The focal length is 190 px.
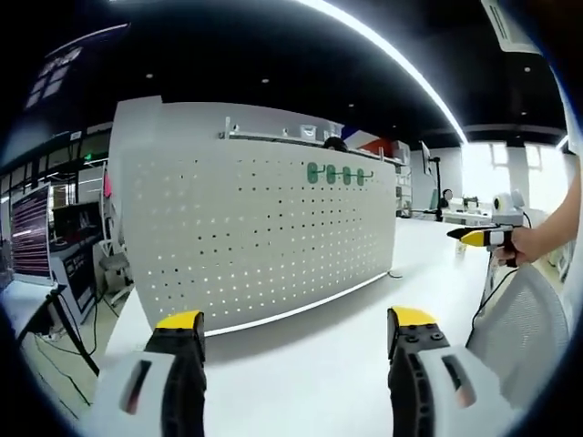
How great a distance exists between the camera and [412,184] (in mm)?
4521

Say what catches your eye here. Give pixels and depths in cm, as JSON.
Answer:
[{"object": "white table", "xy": [301, 373], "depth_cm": 23.7}, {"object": "white pegboard", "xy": [264, 237], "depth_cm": 36.0}]

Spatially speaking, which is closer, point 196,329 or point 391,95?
point 196,329

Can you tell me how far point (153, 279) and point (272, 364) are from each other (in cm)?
25.1

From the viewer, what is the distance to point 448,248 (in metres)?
0.790

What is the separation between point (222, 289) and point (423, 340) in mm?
336

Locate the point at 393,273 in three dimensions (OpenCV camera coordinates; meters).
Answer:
(0.345, 0.177, 0.594)

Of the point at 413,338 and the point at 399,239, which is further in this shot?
the point at 399,239

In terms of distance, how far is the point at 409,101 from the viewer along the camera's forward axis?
2529 mm

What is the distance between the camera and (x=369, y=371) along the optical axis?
0.729ft

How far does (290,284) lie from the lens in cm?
40.1

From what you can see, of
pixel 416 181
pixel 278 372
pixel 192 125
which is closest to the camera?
pixel 278 372

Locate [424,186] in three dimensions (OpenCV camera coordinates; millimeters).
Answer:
(3482, -985, 4256)

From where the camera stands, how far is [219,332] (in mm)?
331

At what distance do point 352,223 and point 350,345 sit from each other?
294mm

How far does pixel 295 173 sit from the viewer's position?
37.7cm

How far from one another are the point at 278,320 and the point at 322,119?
3808 millimetres

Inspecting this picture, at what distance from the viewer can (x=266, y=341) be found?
318mm
